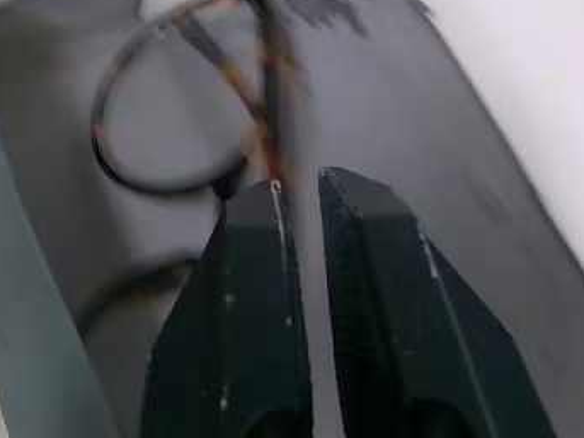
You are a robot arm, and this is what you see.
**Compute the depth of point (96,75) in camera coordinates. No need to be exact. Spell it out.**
Seventeen centimetres

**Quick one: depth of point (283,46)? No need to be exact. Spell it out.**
Nineteen centimetres

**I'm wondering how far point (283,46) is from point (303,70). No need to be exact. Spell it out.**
One centimetre

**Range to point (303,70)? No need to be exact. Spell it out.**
Nineteen centimetres

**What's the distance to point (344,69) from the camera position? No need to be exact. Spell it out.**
Nineteen centimetres

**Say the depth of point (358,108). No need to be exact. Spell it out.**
Nineteen centimetres

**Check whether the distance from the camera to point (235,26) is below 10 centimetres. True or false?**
False

